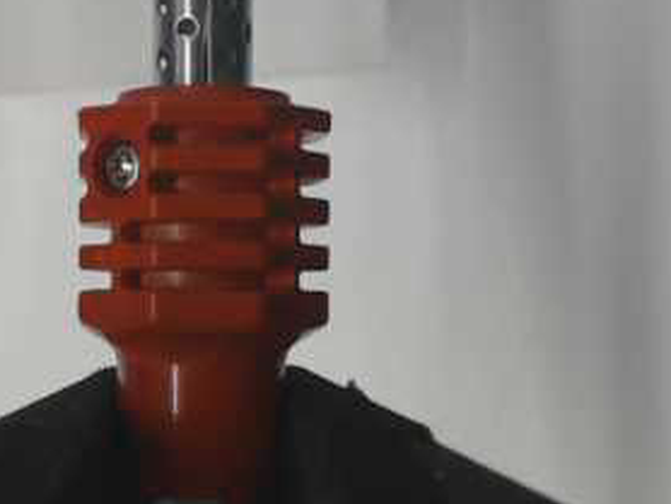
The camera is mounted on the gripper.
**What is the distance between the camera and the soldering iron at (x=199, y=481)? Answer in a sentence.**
The camera is 145 millimetres from the soldering iron at (x=199, y=481).

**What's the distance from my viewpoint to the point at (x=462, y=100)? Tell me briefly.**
About 233 millimetres.

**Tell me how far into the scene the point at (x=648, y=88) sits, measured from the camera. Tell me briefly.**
Roughly 236 millimetres.

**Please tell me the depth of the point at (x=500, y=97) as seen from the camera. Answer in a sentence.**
Its depth is about 234 millimetres.

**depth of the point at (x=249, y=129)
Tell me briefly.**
Looks like 146 millimetres.

